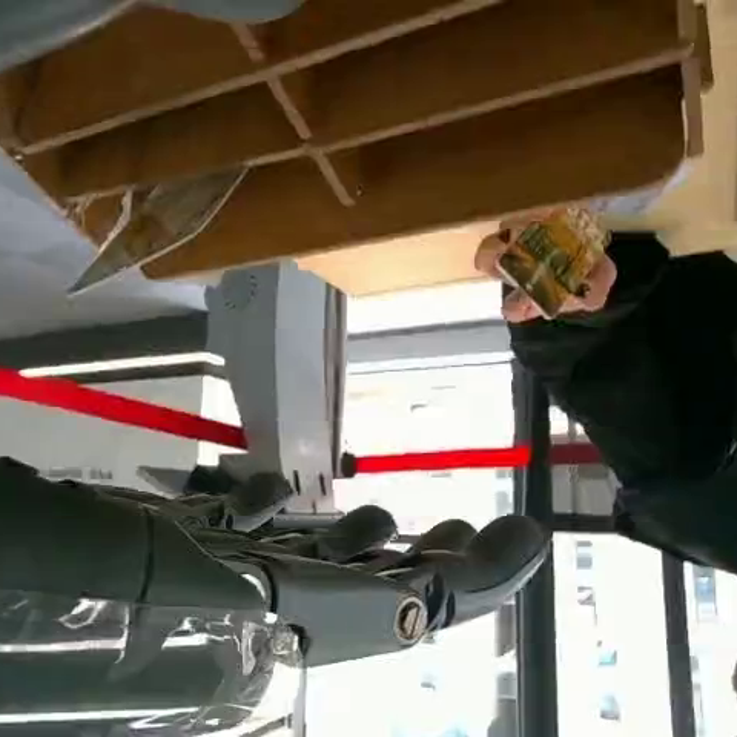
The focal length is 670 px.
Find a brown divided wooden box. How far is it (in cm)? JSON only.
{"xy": [419, 115], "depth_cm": 18.2}
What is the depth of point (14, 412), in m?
3.95
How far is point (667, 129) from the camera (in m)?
0.18
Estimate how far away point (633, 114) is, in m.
0.19
